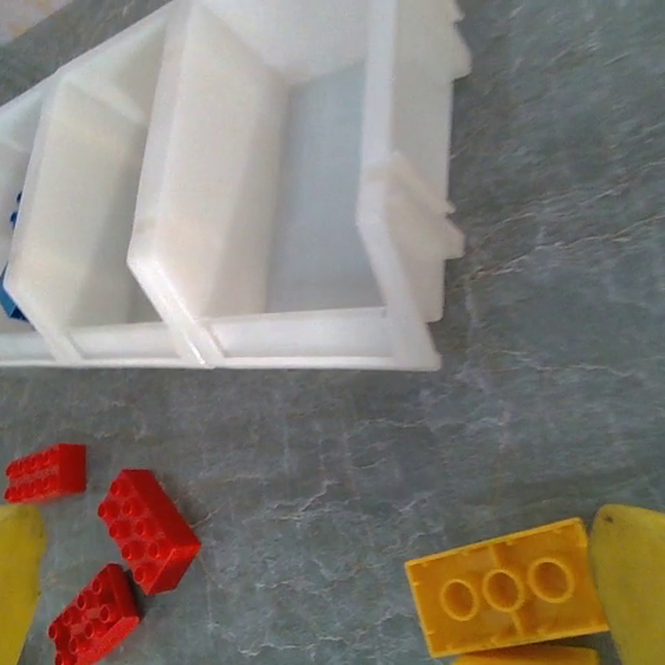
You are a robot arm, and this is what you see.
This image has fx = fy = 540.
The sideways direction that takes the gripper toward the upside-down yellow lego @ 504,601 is right.
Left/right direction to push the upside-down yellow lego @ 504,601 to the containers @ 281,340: left.
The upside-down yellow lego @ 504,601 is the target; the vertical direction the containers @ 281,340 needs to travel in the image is down.
